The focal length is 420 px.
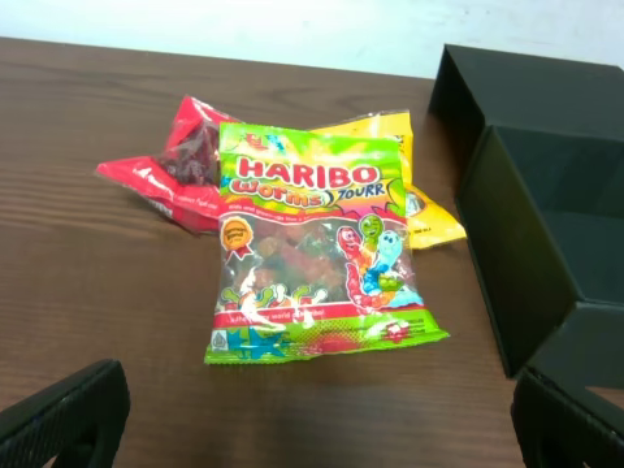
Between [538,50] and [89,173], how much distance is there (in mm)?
610

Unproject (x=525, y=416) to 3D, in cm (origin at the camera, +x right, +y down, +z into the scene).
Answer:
(4.6, 3.9, 9.0)

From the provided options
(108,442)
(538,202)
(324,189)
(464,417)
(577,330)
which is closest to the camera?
(108,442)

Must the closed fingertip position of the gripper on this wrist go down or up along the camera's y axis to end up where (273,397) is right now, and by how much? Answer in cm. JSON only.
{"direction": "down", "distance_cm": 5.9}

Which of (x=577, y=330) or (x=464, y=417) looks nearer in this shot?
(x=577, y=330)

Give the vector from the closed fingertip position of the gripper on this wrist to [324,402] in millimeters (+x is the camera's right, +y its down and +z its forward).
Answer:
(7, 62, 144)

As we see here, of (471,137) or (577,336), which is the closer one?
(577,336)

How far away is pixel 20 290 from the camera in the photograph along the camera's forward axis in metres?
0.274

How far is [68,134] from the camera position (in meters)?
0.407

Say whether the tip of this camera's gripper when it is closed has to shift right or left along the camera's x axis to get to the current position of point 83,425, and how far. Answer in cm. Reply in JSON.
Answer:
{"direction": "left", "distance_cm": 4.4}

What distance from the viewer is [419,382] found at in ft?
0.830

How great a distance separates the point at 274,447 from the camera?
0.219 meters

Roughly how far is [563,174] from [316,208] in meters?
0.221

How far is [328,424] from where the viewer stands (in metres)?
0.230

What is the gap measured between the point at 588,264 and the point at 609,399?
0.394 feet

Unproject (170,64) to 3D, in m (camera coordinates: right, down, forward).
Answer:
(-0.182, -0.219, 0.545)

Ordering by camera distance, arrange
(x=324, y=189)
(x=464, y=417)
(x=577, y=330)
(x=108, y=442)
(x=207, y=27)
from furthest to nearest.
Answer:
(x=207, y=27), (x=324, y=189), (x=464, y=417), (x=577, y=330), (x=108, y=442)

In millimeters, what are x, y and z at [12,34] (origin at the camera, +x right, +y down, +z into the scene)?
(-407, -271, 574)

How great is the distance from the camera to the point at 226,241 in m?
0.258

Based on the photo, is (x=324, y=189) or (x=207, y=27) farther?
(x=207, y=27)

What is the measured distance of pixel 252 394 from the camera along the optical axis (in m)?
0.239

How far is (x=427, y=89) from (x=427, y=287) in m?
0.359

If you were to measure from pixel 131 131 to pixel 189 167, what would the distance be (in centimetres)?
14.1

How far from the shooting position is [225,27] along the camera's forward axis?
22.60 inches

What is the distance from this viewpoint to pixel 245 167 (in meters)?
0.297

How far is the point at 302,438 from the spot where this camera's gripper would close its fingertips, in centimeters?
14.9

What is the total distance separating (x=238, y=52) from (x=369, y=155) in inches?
14.60
